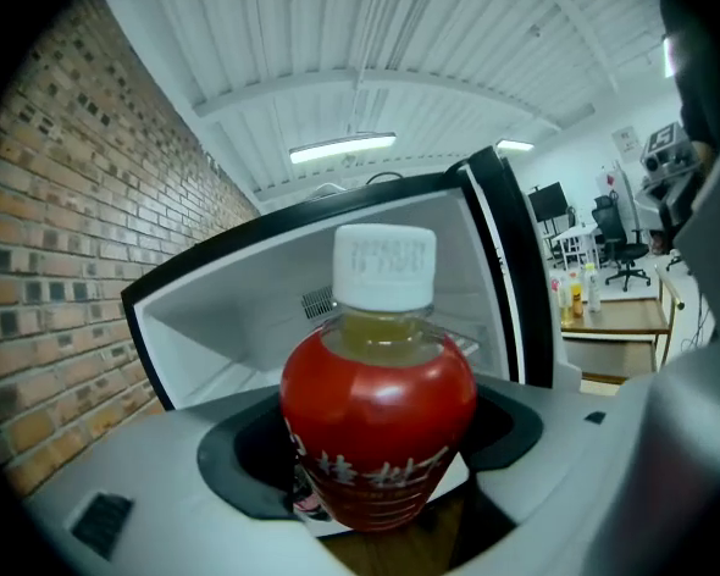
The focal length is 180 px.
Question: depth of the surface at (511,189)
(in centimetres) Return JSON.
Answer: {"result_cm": 13.5}

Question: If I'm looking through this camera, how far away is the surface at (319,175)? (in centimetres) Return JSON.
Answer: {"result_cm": 275.8}

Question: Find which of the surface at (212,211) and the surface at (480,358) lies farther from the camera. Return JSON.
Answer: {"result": "surface at (212,211)"}

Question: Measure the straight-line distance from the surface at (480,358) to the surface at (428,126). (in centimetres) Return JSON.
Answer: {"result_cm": 329.0}

